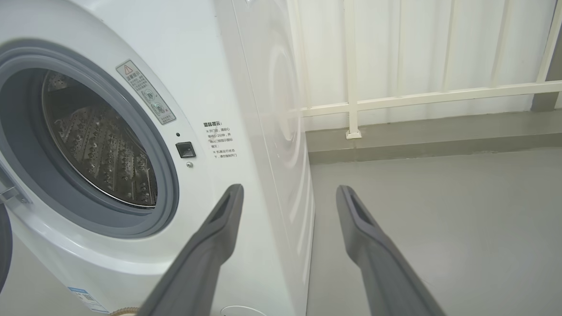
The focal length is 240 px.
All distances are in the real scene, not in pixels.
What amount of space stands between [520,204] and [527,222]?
7.9cm

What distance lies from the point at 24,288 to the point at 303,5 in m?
1.41

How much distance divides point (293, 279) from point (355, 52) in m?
0.83

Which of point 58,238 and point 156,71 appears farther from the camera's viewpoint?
point 58,238

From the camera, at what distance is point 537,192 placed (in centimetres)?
70.3

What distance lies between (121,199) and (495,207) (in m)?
1.01

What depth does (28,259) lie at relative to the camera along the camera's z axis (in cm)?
87.1

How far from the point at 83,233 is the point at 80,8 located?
1.336 ft

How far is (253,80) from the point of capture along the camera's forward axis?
28.0 centimetres

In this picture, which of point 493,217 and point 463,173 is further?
point 463,173

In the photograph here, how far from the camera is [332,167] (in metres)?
1.03

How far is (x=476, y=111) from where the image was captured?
1046mm

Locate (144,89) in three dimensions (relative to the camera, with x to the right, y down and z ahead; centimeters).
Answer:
(-15.9, -8.0, 26.9)

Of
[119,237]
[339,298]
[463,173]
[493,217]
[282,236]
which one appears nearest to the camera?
[282,236]

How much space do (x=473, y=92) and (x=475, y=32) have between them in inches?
8.82

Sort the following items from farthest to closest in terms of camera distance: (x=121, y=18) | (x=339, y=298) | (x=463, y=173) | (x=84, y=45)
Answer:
(x=463, y=173) → (x=339, y=298) → (x=84, y=45) → (x=121, y=18)

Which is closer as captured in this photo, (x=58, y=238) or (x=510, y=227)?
(x=58, y=238)

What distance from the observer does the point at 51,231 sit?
17.62 inches

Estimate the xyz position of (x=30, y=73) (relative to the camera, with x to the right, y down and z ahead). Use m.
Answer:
(-0.372, -0.126, 0.327)

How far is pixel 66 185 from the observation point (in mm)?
439

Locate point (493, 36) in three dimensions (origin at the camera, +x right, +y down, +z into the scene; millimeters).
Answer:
(797, -457, 830)

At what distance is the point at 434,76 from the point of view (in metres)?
0.94

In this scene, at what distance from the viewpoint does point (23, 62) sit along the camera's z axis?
0.28 m
